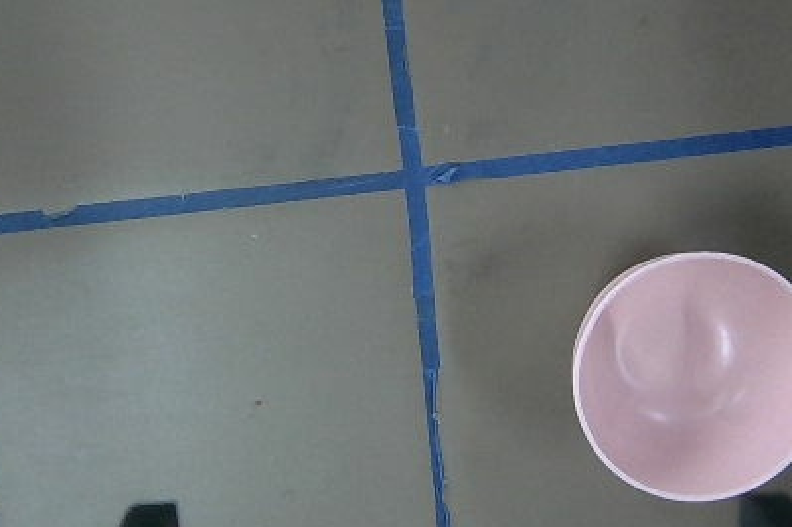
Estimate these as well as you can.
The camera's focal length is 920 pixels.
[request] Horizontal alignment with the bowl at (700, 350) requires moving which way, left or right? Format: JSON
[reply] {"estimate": "right"}
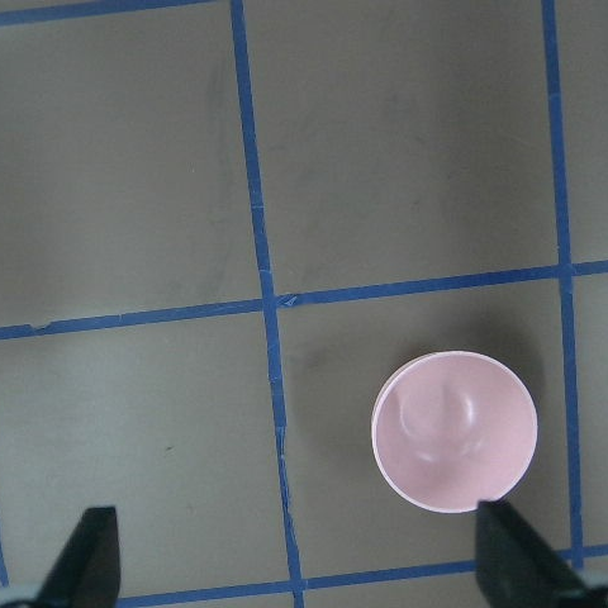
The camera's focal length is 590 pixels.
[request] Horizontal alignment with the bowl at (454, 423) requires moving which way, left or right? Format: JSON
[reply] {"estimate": "right"}
